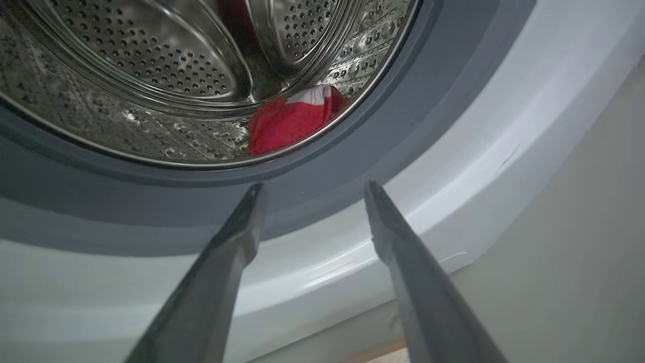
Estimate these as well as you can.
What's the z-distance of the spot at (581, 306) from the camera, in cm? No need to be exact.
40 centimeters from the camera.
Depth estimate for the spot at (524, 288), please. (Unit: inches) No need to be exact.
17 inches from the camera.
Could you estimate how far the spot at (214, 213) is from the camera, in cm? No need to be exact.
I'd estimate 19 centimeters.
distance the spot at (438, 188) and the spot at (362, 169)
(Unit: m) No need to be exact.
Just about 0.10 meters.
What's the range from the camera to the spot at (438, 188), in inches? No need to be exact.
10 inches from the camera.
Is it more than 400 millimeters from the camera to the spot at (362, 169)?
No
